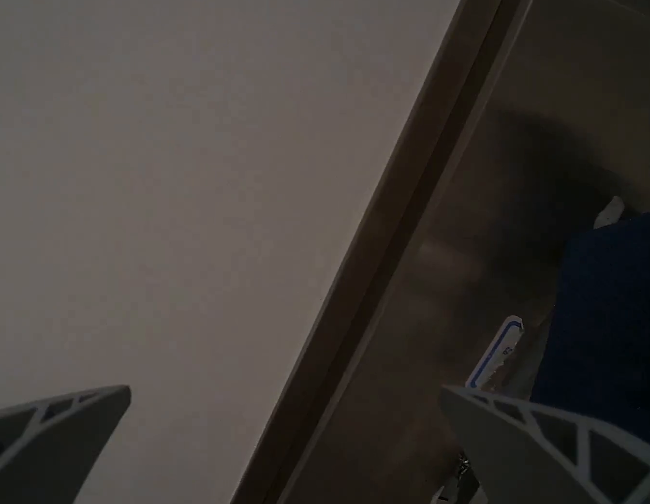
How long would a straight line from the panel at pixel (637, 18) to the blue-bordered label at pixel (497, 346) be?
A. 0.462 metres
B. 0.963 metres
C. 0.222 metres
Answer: C
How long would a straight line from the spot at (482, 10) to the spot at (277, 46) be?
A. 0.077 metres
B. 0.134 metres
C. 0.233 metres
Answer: B
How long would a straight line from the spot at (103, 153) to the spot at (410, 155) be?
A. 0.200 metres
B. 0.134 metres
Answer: A
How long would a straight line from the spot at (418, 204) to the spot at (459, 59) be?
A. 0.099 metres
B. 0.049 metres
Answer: A
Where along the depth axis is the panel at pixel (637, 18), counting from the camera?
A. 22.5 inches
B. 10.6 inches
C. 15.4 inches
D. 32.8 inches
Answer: B
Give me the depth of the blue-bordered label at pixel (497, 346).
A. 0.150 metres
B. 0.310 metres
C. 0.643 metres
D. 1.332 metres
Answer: B
